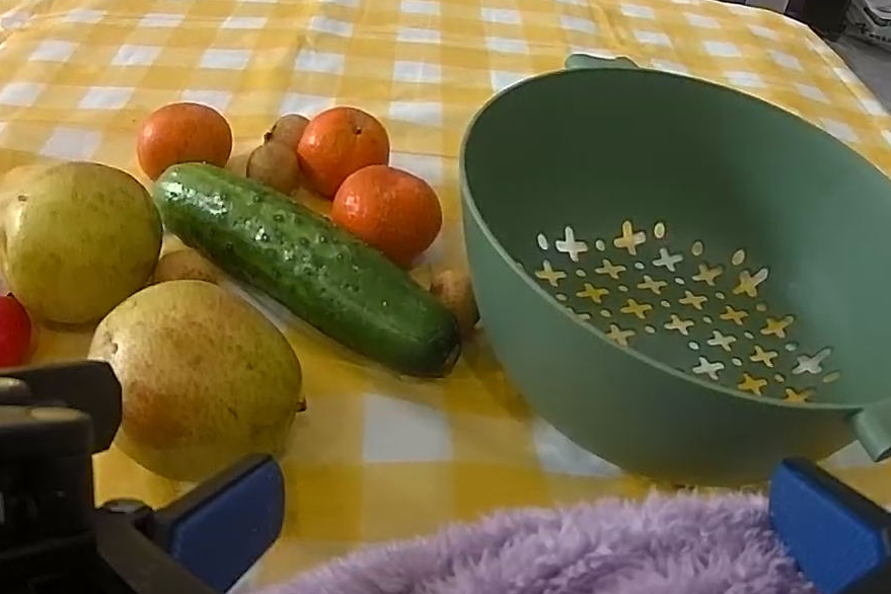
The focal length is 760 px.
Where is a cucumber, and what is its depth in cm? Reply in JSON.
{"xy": [278, 246], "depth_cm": 27.0}
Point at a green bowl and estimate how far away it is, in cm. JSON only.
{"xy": [706, 288], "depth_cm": 35.0}
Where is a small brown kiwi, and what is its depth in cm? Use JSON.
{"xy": [273, 164], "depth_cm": 32.1}
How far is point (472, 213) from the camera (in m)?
0.225
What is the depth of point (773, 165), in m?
0.337
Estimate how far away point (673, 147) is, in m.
0.343
